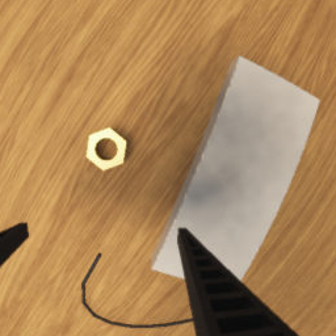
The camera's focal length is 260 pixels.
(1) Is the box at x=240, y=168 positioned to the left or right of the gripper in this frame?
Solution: right
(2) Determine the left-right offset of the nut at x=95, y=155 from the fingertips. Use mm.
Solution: left: 11 mm
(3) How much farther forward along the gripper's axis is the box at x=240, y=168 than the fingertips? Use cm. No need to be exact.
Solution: approximately 4 cm
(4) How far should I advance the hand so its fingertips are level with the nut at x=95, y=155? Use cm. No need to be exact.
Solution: approximately 5 cm
